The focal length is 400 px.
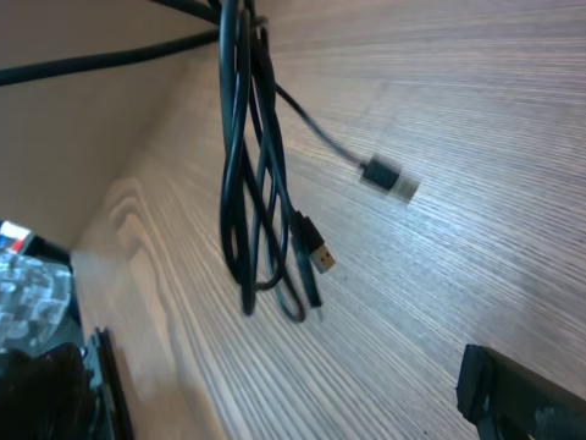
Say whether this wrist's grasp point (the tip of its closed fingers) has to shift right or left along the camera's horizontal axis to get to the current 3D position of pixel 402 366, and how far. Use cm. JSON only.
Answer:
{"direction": "right", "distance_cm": 7.4}

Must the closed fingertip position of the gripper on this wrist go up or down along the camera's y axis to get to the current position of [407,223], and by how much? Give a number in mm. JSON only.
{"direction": "up", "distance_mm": 32}

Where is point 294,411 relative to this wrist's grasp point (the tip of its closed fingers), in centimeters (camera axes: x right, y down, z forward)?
(0.5, 11.0, 20.4)

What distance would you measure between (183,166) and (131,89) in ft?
1.02

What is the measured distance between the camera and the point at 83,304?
68.7cm

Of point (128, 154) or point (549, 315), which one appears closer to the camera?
point (549, 315)

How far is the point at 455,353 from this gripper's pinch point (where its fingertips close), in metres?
0.18

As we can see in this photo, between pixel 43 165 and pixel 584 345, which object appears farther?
pixel 43 165

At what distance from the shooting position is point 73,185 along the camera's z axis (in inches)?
32.80

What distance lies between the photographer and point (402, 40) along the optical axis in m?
0.39

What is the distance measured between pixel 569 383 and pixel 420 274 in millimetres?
101

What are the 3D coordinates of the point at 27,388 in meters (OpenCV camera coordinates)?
(-0.049, 0.031, 0.071)

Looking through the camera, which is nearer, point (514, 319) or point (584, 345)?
point (584, 345)

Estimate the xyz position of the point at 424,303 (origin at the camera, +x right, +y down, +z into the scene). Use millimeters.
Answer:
(87, 55, 266)

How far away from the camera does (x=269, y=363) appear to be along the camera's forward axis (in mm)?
336

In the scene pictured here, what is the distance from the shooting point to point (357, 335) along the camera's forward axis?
0.950 ft

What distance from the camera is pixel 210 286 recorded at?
44.1 cm

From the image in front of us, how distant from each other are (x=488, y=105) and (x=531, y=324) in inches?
6.35

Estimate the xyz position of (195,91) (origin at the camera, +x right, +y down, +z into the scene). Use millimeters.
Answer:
(-185, -245, 744)

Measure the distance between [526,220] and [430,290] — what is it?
2.84 inches

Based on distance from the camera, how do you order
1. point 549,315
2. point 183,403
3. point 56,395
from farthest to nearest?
point 183,403, point 549,315, point 56,395

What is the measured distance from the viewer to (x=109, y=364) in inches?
20.11

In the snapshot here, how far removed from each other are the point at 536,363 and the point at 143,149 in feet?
2.59

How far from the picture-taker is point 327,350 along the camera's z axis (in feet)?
0.99

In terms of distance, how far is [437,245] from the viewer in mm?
276

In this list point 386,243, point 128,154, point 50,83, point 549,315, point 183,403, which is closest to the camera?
point 549,315

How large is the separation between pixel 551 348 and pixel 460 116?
0.582ft
